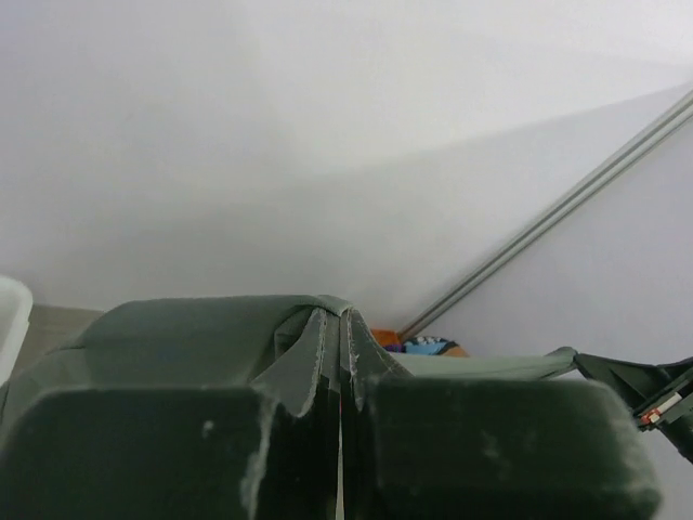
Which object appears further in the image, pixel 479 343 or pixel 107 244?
pixel 479 343

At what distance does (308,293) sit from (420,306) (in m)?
0.34

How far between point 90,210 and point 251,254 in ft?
0.82

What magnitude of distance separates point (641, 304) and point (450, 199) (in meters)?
0.39

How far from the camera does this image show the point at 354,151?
62.8 cm

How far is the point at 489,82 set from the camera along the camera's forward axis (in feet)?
2.00

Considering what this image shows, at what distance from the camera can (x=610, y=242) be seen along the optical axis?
823 mm

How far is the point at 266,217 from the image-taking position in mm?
674

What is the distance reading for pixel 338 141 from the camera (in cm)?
60.4

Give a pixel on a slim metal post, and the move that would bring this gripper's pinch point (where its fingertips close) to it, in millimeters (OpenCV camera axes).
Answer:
(563,206), offset (456, -135, 735)

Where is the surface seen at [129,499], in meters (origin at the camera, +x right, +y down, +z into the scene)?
(-0.015, 0.016, 0.029)

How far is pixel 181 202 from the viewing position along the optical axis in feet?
1.96

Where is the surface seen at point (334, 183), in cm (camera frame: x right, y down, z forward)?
(-2.1, -12.3, 66.5)

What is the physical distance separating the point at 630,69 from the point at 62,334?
1.00 metres

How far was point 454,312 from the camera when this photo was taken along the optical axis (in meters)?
1.08

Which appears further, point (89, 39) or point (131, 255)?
point (131, 255)

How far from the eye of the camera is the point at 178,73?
1.518 feet

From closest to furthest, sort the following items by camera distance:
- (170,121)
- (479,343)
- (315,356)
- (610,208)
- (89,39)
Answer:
(315,356)
(89,39)
(170,121)
(610,208)
(479,343)
